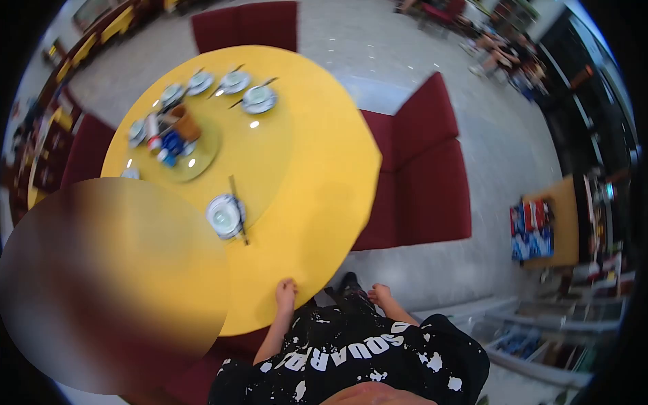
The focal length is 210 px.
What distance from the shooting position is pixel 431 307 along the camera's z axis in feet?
4.937

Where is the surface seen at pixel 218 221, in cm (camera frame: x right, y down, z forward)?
(-36.1, 6.7, 65.6)

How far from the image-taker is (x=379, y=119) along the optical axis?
134.0cm

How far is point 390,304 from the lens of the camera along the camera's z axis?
59.7 centimetres

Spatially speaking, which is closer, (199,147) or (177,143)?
(177,143)

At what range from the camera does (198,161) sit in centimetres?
373.6

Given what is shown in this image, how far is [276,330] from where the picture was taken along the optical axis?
52.3 cm

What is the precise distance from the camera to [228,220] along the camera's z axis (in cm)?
66.1

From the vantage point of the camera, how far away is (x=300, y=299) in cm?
70.3

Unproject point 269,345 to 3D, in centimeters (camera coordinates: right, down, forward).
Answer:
(-15.2, 39.9, 47.7)

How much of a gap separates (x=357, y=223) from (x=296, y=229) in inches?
9.07

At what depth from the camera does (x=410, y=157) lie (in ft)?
3.000

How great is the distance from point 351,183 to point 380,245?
0.449 m

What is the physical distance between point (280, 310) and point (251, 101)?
2.679 ft

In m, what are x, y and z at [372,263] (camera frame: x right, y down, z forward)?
(0.371, 0.474, 1.558)

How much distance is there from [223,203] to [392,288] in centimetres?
140.4

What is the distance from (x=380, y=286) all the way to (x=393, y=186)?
0.574m

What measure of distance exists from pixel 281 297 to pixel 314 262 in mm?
175

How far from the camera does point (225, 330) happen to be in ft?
2.222

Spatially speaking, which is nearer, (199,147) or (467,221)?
(467,221)
